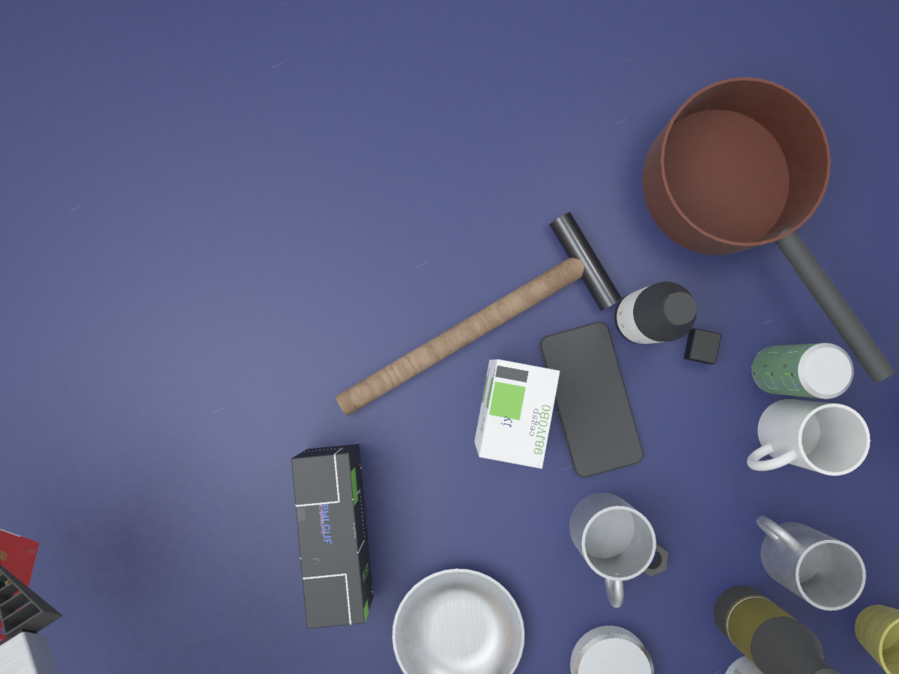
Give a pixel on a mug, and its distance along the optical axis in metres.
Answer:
[822, 437], 0.935 metres

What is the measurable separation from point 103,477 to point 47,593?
5.49 inches

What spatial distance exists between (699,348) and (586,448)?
16.3 cm

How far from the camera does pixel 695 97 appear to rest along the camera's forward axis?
868 millimetres

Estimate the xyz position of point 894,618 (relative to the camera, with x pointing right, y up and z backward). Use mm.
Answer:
(450, -286, -871)

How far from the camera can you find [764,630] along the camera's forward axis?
812mm

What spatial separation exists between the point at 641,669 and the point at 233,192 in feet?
2.22

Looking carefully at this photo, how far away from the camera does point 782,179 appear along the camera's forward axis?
951 mm

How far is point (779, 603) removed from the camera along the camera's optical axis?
0.94 metres

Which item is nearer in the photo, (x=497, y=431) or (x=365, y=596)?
(x=497, y=431)

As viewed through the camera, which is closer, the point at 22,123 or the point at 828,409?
the point at 828,409

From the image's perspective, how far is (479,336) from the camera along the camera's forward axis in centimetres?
93.3

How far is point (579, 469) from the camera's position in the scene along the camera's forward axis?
0.94 m

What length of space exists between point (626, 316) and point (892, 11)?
47.0cm

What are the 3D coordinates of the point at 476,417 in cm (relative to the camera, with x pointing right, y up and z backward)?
(2.9, -8.9, -94.7)

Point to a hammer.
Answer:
[494, 315]

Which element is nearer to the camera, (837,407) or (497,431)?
(497,431)

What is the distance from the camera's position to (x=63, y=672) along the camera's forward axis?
93.8cm

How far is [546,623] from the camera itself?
94.0 cm
